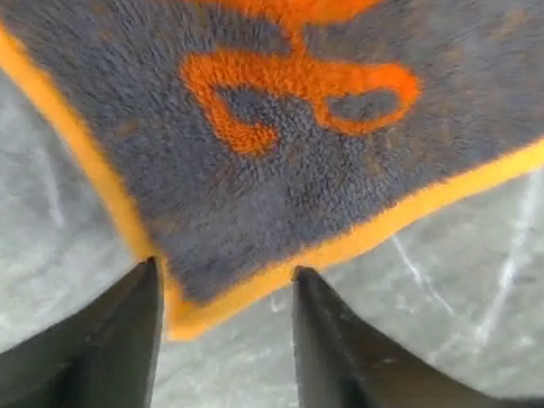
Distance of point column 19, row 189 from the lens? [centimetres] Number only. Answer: 13.9
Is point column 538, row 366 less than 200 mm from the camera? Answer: No
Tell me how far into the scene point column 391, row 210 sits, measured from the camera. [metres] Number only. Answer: 0.173
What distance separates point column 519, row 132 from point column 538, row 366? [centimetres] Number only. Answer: 13.5
